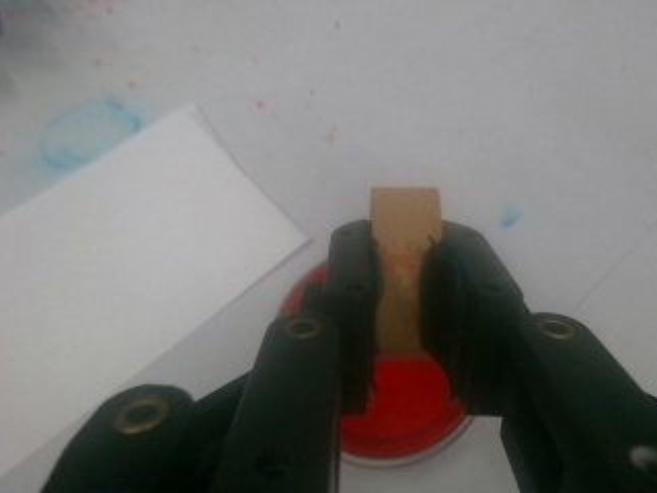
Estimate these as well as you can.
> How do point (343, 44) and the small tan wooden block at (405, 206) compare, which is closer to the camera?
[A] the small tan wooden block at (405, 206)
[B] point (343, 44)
A
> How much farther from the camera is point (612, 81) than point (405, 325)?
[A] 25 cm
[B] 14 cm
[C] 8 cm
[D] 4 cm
B
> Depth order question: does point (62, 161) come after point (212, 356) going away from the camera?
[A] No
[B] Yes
B
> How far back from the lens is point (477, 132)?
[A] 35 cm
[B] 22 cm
B
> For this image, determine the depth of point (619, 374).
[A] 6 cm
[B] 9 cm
A
